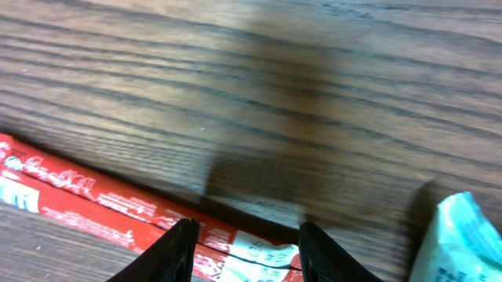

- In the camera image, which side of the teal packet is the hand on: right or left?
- left
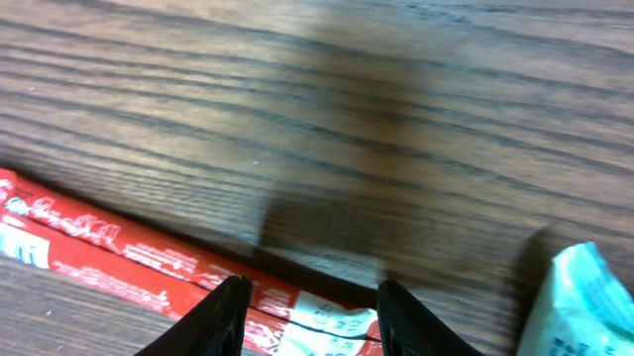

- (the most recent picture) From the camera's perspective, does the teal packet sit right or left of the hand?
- right
